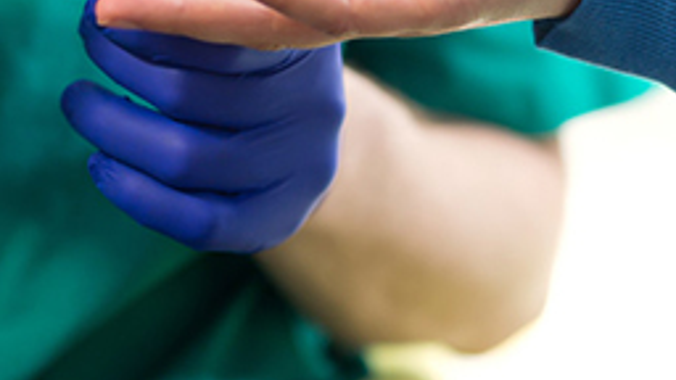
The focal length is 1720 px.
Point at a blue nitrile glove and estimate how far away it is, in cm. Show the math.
Pixel: (209, 125)
Edges: (93, 1), (299, 228)
Size in the image = sqrt((299 - 93)**2 + (228 - 1)**2) = 307 px
Real size ~ 10.9 cm
Depth = focal length * real size / size in the image = 1720 * 10.9 / 307 = 61.1 cm
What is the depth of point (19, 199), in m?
0.683
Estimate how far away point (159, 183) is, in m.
0.612
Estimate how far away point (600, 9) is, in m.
0.568
